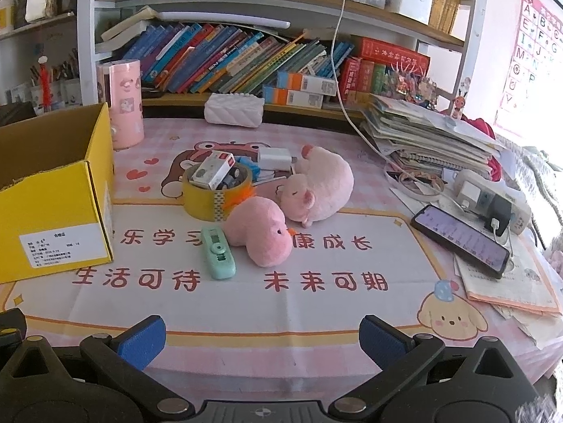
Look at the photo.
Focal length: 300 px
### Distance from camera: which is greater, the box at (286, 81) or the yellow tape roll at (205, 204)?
the box

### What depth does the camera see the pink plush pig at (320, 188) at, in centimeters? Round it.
roughly 34 centimeters

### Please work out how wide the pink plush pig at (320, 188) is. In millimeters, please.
roughly 76 millimeters

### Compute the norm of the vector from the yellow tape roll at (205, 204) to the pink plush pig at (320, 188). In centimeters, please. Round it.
roughly 13 centimeters

